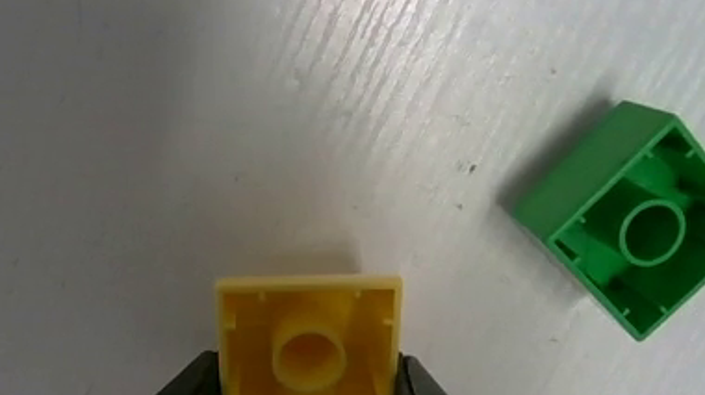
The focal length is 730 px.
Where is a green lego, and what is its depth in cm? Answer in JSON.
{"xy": [635, 212], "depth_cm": 13.2}
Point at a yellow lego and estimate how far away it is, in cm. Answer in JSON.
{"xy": [310, 344], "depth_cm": 13.3}
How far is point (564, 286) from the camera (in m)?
0.160
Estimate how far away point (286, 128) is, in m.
0.138
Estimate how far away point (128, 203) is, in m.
0.139
